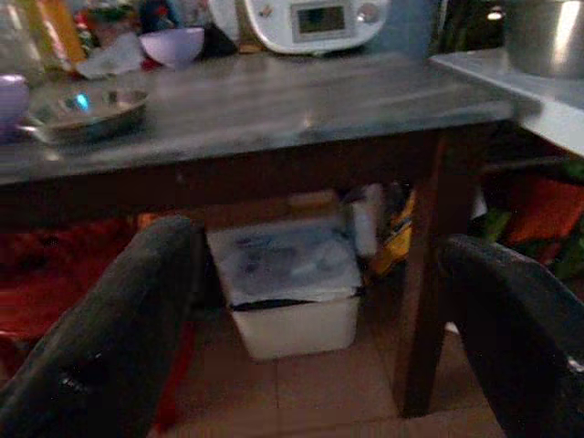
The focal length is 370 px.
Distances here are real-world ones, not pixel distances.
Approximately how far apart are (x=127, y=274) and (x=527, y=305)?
2.90 inches

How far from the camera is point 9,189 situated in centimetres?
41.1

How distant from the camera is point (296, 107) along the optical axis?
1.553ft

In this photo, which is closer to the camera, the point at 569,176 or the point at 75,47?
the point at 75,47

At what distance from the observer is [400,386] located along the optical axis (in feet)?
2.69

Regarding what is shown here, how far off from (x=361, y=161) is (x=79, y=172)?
1.056 feet

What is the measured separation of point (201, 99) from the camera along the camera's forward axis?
0.56 m

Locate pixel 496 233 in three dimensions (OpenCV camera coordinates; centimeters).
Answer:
(52.0, 4.1, 95.3)

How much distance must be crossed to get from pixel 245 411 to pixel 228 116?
2.427 feet

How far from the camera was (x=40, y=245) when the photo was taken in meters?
0.71

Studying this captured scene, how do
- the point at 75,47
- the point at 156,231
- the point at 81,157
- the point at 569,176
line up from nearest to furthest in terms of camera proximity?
1. the point at 156,231
2. the point at 81,157
3. the point at 75,47
4. the point at 569,176

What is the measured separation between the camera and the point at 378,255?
1.01 m

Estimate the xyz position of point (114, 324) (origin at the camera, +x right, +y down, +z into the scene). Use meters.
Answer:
(-0.030, 0.018, 0.060)

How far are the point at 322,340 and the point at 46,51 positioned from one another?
96.5 cm

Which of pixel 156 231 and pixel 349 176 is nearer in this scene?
pixel 156 231

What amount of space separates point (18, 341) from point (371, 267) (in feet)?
2.75

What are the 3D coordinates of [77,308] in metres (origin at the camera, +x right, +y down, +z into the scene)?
(-0.037, 0.016, 0.063)

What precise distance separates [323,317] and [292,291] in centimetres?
12.1

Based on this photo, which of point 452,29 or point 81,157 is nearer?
point 81,157

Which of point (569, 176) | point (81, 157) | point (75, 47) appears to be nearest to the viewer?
point (81, 157)

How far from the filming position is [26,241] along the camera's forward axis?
730mm

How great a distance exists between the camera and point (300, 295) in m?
0.87

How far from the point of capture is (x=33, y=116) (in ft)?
1.52
